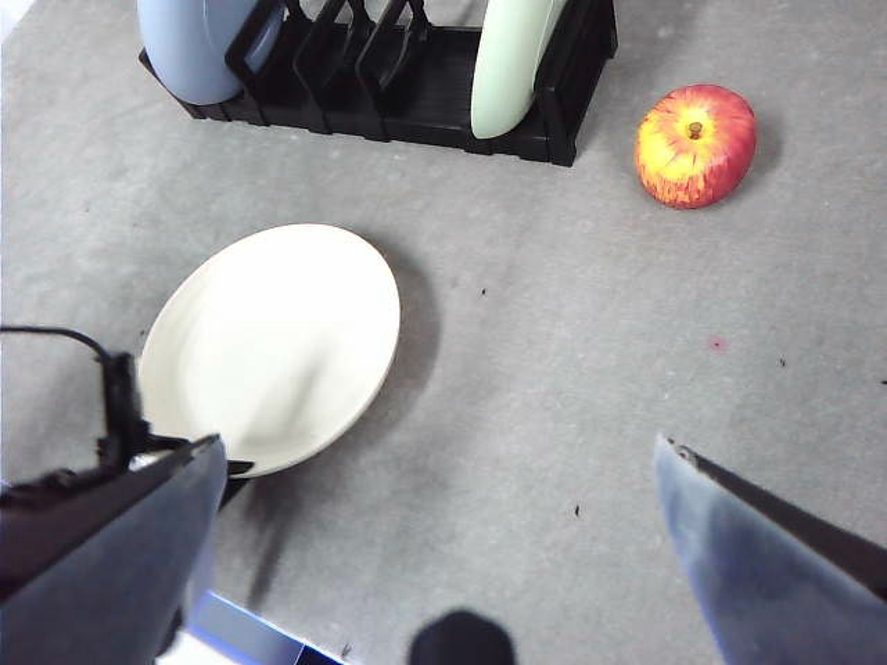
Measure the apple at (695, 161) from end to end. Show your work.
Physical span ≈ 7.4 cm
Edges: (695, 85), (695, 208)
Apparent span = 208 - 85 = 123 px
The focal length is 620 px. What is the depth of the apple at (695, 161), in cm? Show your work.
Depth = focal length × physical span / apparent span = 620 × 7.4 / 123 = 37.3 cm
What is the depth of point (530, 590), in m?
0.360
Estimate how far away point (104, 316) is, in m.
0.557
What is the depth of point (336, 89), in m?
0.557
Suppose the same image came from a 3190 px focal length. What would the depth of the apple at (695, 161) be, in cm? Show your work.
Depth = focal length × physical span / apparent span = 3190 × 7.4 / 123 = 191.9 cm
